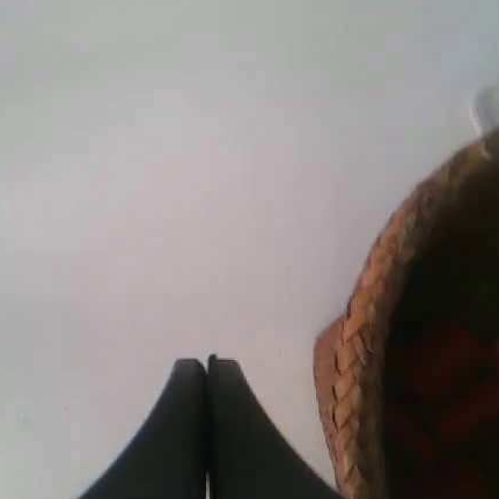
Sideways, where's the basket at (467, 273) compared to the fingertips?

Right: 18.3 cm.

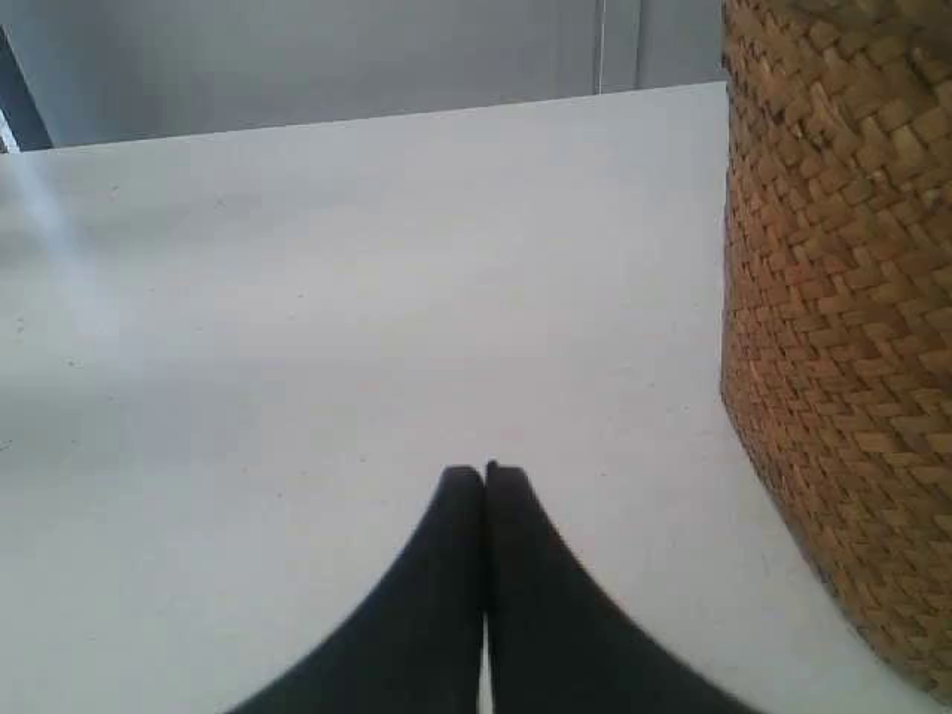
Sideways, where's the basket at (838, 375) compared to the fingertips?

Right: 9.8 cm.

